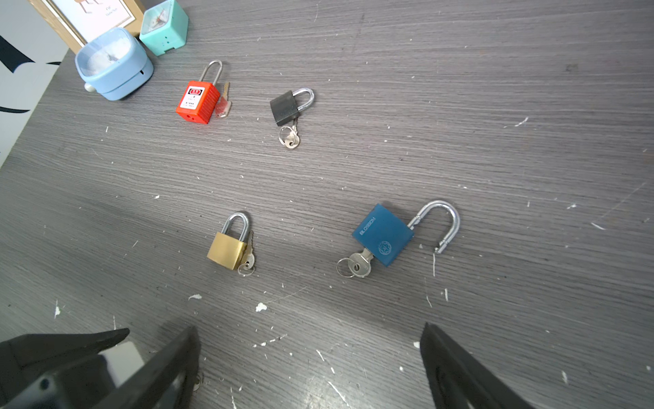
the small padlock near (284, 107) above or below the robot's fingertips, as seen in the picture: above
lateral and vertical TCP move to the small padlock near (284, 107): left by 2.8 cm / up by 6.5 cm
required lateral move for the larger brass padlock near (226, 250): left
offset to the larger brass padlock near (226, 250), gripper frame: left by 8.4 cm / down by 5.2 cm / forward by 12.5 cm
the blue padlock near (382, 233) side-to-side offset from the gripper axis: right by 5.9 cm
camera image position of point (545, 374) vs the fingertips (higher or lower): lower
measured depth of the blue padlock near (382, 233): 18.7 cm
